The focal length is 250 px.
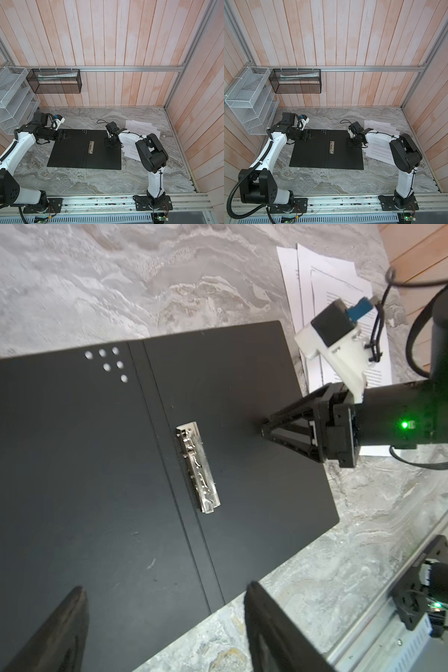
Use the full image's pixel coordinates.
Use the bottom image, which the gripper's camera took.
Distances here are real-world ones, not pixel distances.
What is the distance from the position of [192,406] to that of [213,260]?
0.20 meters

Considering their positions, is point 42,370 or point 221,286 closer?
point 42,370

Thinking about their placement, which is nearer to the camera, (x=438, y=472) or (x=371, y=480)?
(x=371, y=480)

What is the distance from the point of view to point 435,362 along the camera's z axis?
0.809ft

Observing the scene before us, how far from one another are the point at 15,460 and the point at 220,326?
0.29m

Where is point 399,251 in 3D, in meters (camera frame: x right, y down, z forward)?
(0.384, -0.420, 0.698)

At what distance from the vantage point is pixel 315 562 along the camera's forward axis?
15.71 inches

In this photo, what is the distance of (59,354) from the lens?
0.22 metres

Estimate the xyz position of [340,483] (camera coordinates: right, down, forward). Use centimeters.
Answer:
(17.8, 5.5, 45.6)

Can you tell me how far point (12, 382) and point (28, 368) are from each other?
1.9 centimetres

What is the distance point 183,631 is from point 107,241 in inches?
16.52

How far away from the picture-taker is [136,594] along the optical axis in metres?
0.24

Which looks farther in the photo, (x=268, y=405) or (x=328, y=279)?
(x=328, y=279)

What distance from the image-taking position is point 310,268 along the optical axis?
48.9cm

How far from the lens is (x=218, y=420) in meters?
0.33

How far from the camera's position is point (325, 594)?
1.321 feet

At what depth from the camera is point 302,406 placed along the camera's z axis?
0.31 metres
